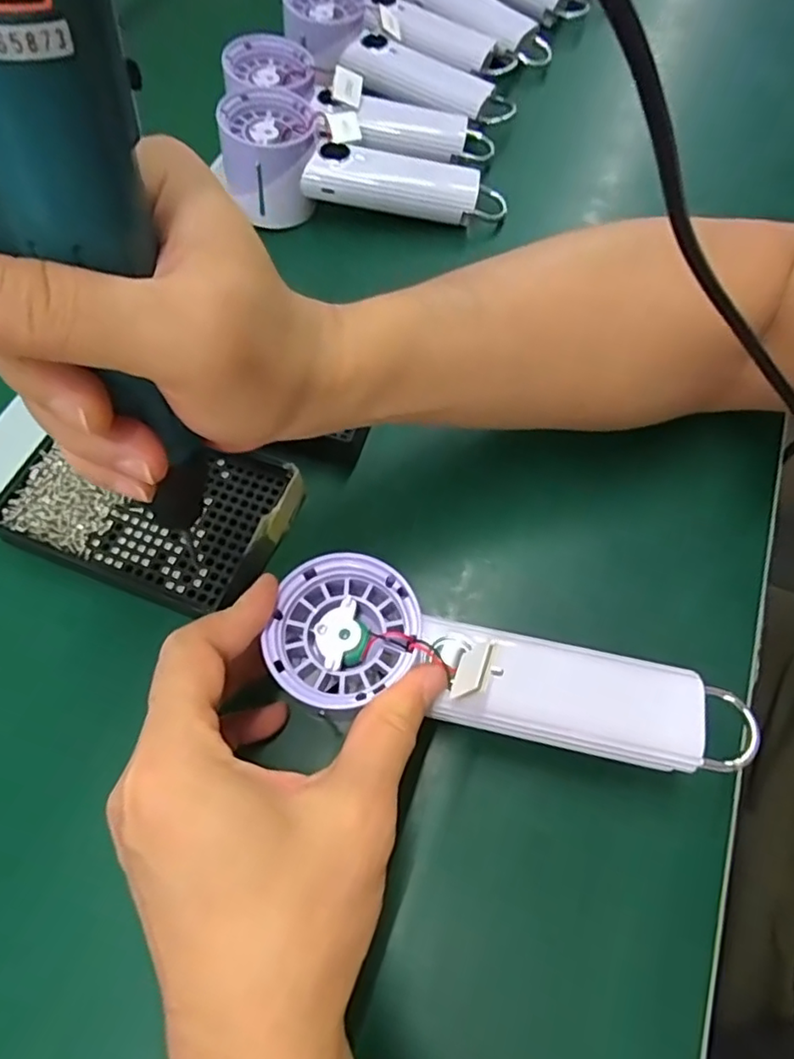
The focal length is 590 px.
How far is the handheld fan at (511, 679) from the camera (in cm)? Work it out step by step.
Edges: (276, 600), (747, 767)
Actual size ≈ 19.6 cm
Apparent size = sqrt((747 - 276)^2 + (767 - 600)^2) = 500 px
Depth = focal length * actual size / apparent size = 590 * 19.6 / 500 = 23.1 cm
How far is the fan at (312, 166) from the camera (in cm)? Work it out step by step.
Edges: (214, 167), (477, 167)
Actual size ≈ 18.0 cm
Apparent size = 477 - 214 = 263 px
Depth = focal length * actual size / apparent size = 590 * 18.0 / 263 = 40.4 cm
